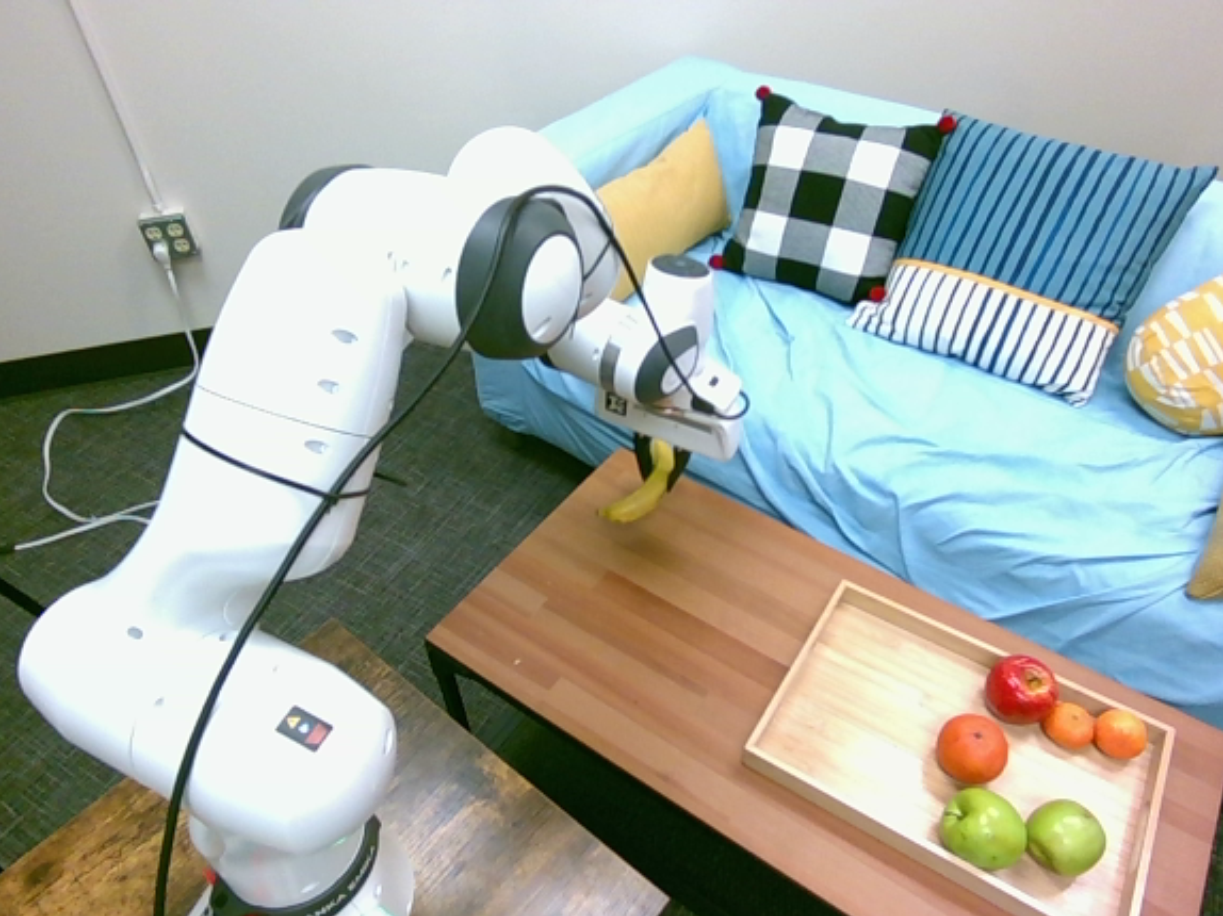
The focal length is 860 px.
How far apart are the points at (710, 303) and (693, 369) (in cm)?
7.9
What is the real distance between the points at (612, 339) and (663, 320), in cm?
5.9
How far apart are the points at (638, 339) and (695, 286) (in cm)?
9.3
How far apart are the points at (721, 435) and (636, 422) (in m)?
0.125
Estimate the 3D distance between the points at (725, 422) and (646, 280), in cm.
20.3
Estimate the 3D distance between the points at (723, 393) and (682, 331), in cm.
13.3
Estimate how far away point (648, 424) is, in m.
1.129
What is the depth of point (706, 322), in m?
0.986
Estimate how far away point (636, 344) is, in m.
0.917
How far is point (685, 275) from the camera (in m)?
0.937
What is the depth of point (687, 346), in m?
0.931
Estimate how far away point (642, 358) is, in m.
0.913
